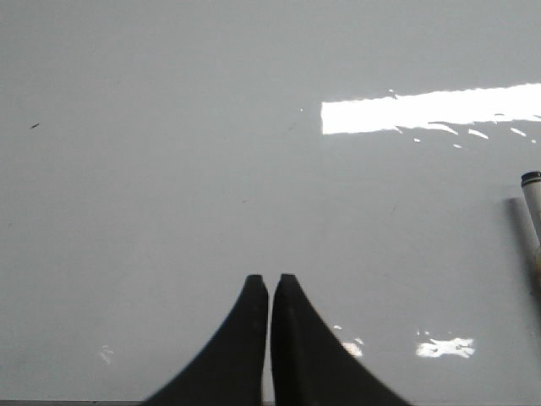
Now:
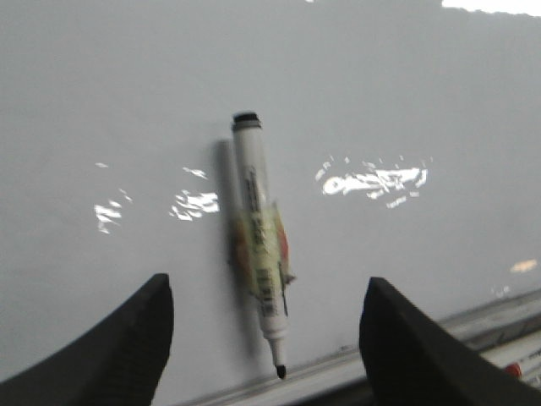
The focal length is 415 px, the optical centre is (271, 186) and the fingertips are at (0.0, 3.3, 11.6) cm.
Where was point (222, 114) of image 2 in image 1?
[509, 180]
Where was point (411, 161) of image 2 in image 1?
out of view
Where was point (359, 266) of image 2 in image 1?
out of view
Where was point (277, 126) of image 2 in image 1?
out of view
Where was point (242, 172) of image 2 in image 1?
[536, 216]
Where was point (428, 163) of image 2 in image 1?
out of view
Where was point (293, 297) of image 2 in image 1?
out of view
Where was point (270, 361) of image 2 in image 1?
out of view
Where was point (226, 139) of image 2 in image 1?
[514, 197]
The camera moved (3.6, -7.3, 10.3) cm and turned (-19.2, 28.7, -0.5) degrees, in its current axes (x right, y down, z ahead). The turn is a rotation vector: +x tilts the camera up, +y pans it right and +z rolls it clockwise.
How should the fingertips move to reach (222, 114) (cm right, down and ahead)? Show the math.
Match in image 1: (509, 180)
Lens distortion: small
Corrected for the turn = (509, 180) rotated by (19.2, -28.7, 0.5) degrees = (284, 44)
Disparity in y = 44 - 114 = -70 px
Pixels from centre = 44 - 186 = -142 px
Depth = (focal length * move down - pixels from centre * move ahead) / disparity = (415 * (-7.3) - (-142) * 10.3) / (-70) = (-3029.5 - (-1462.6)) / (-70) = -1566.9 / (-70) = 22.4 cm
Right of the camera = (x - centre x) * depth / focal length = (222 - 271) * 22.4 / 415 = -2.6 cm
Down from the camera = (y - centre y) * depth / focal length = (114 - 186) * 22.4 / 415 = -3.9 cm
From the fingertips = (right, down, depth) - fingertips = (-2.6, -3.9, 22.4) - (0.0, 3.3, 11.6) = (-2.6, -7.2, 10.8) cm
Between the fingers? no
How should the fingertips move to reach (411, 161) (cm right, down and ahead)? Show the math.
Match in image 1: out of view, so can't triangulate
Depth ≈ 27.6 cm
Right of the camera = (x - centre x) * depth / focal length = (411 - 271) * 27.6 / 415 = 9.3 cm
Down from the camera = (y - centre y) * depth / focal length = (161 - 186) * 27.6 / 415 = -1.7 cm
From the fingertips = (right, down, depth) - fingertips = (9.3, -1.7, 27.6) - (0.0, 3.3, 11.6) = (9.3, -5.0, 16.0) cm
Between the fingers? no
